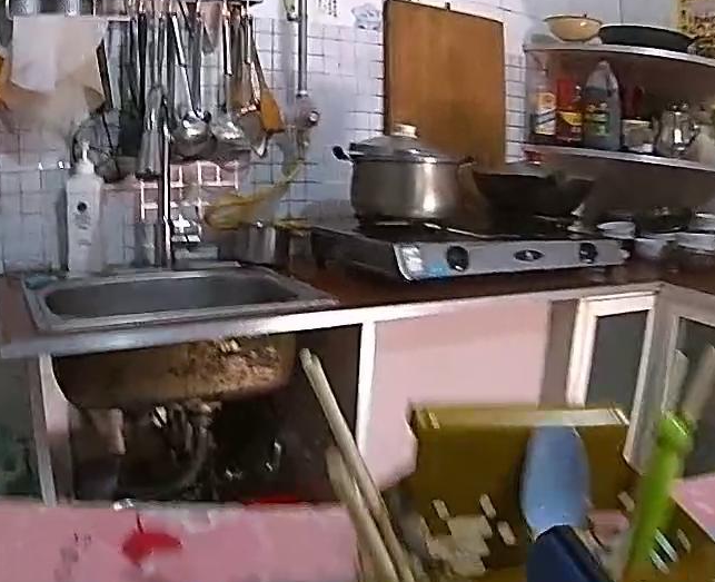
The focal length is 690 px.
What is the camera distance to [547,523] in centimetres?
29.1

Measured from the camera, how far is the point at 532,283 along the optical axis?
4.777ft

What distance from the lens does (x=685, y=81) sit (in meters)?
1.986

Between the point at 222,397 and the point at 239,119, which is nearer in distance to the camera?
the point at 222,397

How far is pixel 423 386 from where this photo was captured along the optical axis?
1.377m

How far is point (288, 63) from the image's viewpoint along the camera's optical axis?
162.7 centimetres

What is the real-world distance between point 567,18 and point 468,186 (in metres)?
0.666

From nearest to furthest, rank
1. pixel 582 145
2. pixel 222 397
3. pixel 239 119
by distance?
pixel 222 397, pixel 239 119, pixel 582 145

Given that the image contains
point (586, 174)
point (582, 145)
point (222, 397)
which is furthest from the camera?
point (586, 174)

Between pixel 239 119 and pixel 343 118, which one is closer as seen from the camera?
pixel 239 119

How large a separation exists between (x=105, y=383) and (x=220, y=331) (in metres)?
0.223

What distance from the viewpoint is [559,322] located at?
1.548 m

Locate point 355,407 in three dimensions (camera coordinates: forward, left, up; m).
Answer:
(1.239, 0.002, -0.211)

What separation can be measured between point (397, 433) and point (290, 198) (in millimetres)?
655

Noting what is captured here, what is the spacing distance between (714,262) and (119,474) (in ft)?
5.773

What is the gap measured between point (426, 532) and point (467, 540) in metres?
0.021

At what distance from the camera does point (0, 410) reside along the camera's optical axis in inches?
56.02

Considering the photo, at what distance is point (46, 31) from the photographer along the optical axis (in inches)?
47.06

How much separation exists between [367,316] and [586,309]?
609mm

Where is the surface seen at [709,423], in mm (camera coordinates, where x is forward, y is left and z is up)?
(1566, -910, -311)

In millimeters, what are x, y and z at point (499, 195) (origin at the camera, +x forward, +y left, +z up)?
(1676, -356, 238)

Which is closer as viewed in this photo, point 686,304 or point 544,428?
point 544,428

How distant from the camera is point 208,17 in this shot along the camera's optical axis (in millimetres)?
1490
